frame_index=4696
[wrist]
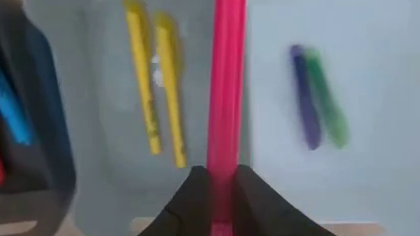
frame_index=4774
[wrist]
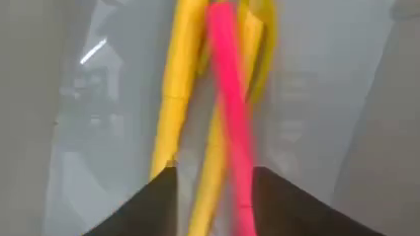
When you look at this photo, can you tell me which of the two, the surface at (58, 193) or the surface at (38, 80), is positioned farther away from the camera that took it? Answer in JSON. {"result": "surface at (58, 193)"}
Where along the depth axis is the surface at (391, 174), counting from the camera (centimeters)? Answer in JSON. {"result_cm": 14.4}
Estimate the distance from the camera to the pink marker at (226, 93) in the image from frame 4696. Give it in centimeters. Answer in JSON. {"result_cm": 9.8}
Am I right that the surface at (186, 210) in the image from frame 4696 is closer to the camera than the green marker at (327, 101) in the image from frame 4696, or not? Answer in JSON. {"result": true}
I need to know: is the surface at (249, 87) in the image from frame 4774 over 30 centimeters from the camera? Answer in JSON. {"result": false}
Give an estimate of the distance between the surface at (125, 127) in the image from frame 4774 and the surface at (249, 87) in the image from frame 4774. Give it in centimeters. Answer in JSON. {"result_cm": 5.2}
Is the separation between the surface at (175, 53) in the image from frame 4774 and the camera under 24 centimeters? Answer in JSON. {"result": true}
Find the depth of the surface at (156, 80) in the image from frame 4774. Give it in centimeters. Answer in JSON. {"result_cm": 12.8}
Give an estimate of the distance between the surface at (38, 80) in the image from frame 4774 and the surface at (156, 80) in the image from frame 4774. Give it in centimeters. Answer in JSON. {"result_cm": 4.3}
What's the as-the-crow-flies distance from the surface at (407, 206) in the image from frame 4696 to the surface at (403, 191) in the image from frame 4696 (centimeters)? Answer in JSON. {"result_cm": 2.9}
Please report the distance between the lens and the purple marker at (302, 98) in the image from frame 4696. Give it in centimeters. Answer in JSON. {"result_cm": 28.3}
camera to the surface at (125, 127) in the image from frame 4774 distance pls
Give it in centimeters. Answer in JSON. {"result_cm": 13.2}
